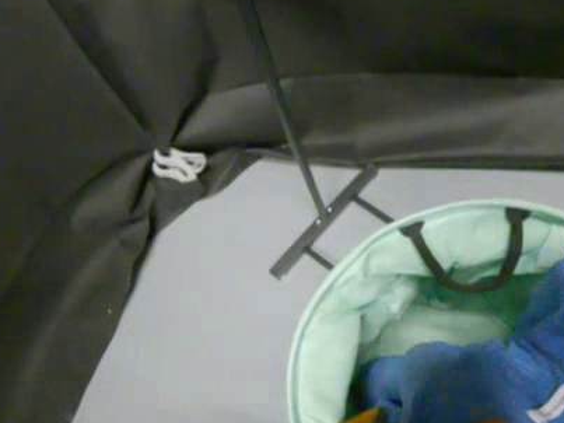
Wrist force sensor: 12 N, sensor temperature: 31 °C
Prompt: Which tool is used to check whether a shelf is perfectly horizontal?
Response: A spirit level

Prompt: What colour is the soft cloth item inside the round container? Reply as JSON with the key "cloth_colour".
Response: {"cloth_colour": "blue"}

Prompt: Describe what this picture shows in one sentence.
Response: A round mint-green fabric basket holding something blue and fluffy sits on a light grey surface, with a black metal stand and dark draped fabric behind it.

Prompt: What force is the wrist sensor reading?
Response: The wrist sensor is reading a force of 12 N.

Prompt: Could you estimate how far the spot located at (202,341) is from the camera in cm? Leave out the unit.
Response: 84.9

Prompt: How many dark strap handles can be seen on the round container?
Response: Just one

